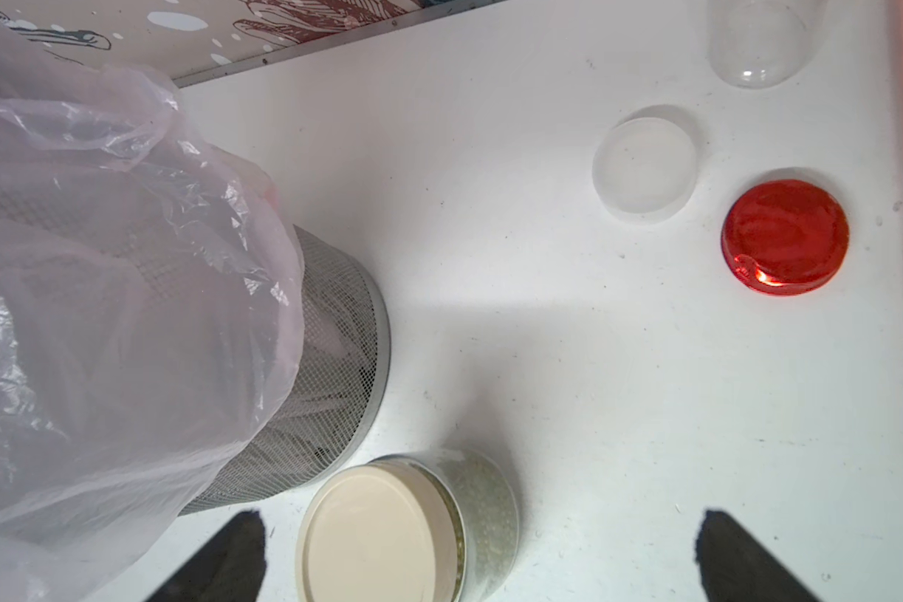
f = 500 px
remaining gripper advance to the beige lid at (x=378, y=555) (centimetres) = 8
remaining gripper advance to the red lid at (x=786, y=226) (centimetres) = 20
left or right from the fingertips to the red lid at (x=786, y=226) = right
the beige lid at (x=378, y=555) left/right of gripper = left
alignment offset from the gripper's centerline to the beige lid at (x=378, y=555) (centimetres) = 5 left; 13 down
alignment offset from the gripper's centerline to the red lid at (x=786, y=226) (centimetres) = 18 right; 3 down
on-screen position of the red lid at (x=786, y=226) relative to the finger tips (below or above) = above
